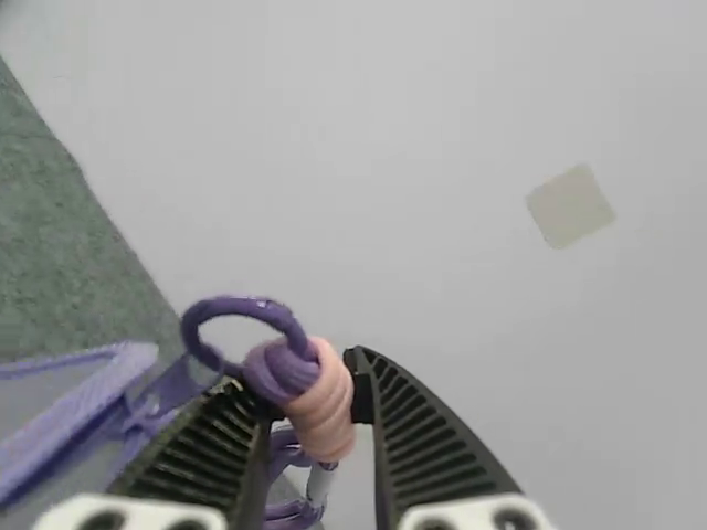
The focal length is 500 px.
- Estimate, in the real 3D scene, the distance from the surface at (595, 226) to the surface at (421, 125). Report lengths in m.
- 0.16 metres
- The surface at (126, 34) farther than the surface at (608, 39) by? Report lengths in m.
- 0.06 metres
- How far back from the lens is the surface at (549, 219)? Report lengths in m.
- 0.41 metres
- How much distance separates the camera from the surface at (421, 125)? Report lengths in m.
- 0.41 metres
- So how far away from us is the surface at (91, 82) in this picture? Report lengths in m.
- 0.45 metres
